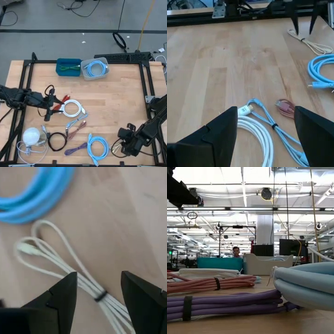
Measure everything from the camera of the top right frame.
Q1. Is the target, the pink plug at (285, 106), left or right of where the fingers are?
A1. Right.

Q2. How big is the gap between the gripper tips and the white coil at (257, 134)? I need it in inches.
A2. 6.8 in.

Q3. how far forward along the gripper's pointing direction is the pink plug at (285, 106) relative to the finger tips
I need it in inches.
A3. 7.2 in.

